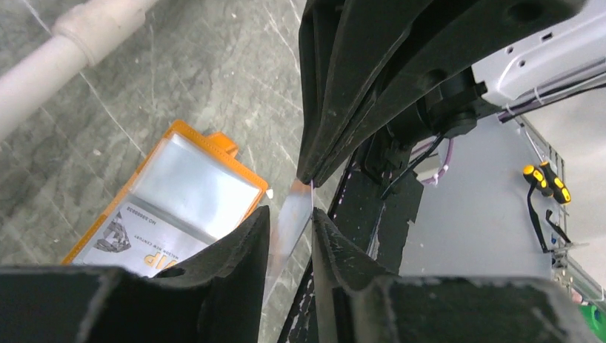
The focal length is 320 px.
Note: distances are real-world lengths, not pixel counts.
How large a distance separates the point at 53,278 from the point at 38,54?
0.824ft

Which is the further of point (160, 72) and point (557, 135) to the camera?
point (557, 135)

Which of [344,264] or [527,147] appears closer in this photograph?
[344,264]

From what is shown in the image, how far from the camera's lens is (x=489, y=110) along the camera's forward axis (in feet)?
1.157

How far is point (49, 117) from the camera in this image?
0.255m

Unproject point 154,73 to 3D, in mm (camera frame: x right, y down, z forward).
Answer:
(-144, -95, 311)

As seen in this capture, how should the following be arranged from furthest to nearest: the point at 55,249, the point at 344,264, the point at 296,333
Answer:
the point at 296,333
the point at 55,249
the point at 344,264

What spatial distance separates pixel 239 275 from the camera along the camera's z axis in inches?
3.24

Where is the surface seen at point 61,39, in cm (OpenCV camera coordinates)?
(-16.8, -9.2, 22.1)

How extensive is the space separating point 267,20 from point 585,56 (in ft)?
1.095

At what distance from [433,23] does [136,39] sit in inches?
12.21

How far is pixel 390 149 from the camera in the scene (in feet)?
1.443

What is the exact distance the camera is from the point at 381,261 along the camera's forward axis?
38.8 centimetres

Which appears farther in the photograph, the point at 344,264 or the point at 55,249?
the point at 55,249

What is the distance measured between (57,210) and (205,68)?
19.1 centimetres

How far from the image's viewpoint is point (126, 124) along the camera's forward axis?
285 millimetres

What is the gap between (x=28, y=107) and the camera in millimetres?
208

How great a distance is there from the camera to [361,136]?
133 millimetres

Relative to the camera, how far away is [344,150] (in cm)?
14.0

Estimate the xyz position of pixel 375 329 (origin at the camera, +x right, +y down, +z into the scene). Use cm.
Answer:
(0.9, 2.0, 3.9)

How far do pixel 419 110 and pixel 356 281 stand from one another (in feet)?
1.242

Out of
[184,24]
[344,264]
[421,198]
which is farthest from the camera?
[421,198]

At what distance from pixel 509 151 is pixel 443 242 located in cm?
32.8
